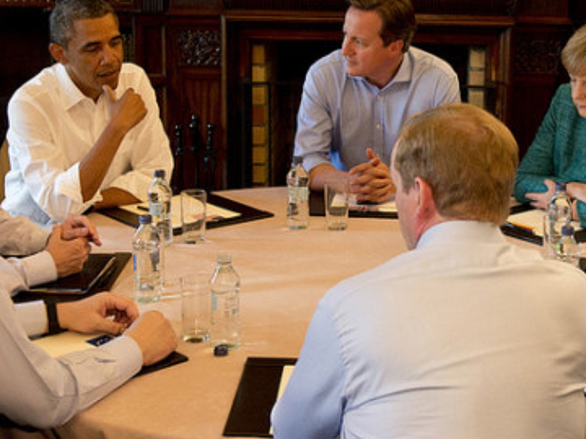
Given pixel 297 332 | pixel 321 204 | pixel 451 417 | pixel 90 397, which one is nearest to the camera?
pixel 451 417

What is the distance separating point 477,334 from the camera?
3.92ft

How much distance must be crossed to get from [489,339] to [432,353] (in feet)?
0.25

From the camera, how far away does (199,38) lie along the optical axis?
482 centimetres

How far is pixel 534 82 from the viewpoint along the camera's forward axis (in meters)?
4.77

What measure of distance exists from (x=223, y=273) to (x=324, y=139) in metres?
1.66

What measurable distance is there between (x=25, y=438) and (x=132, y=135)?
1.60 metres

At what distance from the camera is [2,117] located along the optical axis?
4.41m

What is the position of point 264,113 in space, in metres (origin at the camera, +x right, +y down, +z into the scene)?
(-0.15, -0.56, 5.05)

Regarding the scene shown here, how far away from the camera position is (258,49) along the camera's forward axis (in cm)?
495

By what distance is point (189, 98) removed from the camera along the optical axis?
4873 millimetres

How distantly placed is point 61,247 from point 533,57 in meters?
3.22

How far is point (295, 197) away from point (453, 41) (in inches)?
93.7

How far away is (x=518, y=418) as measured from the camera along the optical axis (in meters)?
1.19

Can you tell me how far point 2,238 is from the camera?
7.88 feet

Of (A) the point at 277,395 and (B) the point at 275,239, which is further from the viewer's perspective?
(B) the point at 275,239

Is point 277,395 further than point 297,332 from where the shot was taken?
No

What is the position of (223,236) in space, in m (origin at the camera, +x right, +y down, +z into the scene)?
(-0.19, 0.05, 2.59)

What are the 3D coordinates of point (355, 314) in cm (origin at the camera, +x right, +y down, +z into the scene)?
(8, 12, 122)

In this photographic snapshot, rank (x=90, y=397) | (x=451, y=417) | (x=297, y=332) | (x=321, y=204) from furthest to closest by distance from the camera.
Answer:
(x=321, y=204) > (x=297, y=332) > (x=90, y=397) > (x=451, y=417)

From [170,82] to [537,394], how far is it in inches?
153

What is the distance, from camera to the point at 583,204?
2668 mm

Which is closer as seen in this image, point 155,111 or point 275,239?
point 275,239
